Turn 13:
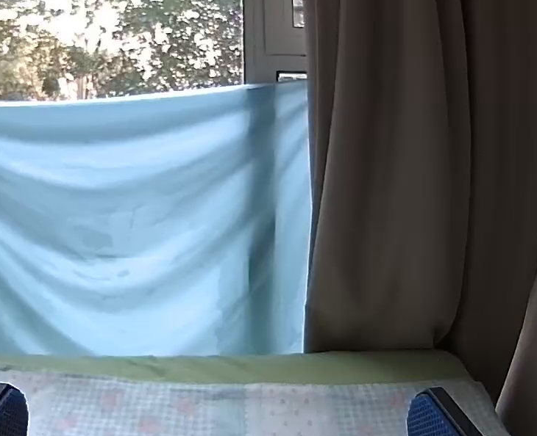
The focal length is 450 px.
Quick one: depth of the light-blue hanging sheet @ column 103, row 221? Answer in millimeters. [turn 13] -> Around 1099 mm
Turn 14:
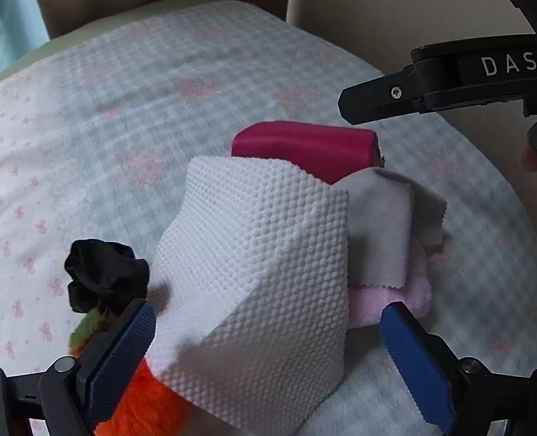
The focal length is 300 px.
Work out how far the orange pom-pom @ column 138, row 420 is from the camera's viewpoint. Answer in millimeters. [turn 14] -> Around 114 mm
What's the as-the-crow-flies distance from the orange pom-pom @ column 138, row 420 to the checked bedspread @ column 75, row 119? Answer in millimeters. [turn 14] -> Around 310 mm
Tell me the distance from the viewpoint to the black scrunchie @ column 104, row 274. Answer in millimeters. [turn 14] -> Around 148 mm
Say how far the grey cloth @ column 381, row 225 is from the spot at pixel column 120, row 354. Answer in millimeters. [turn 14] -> Around 138 mm
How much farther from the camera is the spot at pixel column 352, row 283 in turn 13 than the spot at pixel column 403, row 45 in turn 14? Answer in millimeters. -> 579 mm
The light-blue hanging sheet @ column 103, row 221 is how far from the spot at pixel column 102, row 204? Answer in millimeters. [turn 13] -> Around 46 mm
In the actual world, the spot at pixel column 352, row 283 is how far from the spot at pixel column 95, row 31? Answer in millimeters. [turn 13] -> Around 866 mm
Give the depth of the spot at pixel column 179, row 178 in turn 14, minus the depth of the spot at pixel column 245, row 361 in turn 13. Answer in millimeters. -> -806 mm
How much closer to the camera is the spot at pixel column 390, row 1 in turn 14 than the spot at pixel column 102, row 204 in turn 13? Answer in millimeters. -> 707 mm
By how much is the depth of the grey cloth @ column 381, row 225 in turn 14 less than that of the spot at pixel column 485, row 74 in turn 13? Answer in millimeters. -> 715 mm
